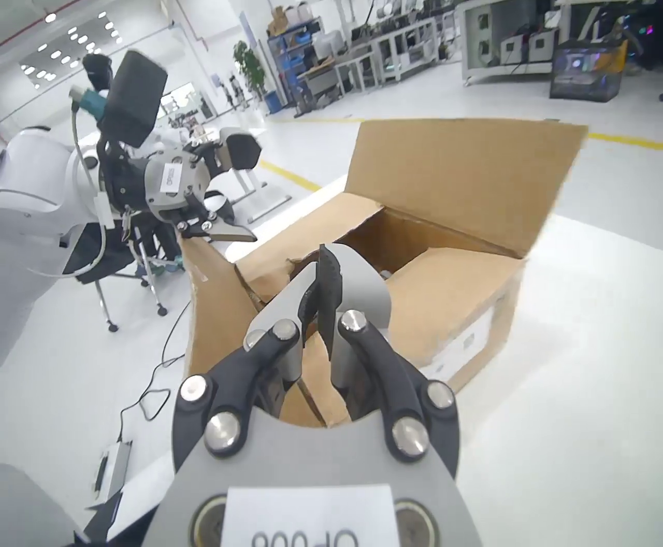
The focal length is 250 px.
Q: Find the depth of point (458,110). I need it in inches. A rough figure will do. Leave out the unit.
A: 96
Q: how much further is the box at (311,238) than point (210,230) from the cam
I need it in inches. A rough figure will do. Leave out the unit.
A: 4
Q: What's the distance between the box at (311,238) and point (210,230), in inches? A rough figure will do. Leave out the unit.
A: 6
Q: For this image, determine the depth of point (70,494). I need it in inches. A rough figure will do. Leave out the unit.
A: 39
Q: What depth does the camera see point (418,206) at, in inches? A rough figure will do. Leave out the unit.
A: 13
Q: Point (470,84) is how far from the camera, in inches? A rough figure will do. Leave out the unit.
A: 112
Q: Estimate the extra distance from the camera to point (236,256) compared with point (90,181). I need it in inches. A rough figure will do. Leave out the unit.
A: 21
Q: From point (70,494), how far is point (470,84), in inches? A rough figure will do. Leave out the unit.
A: 189
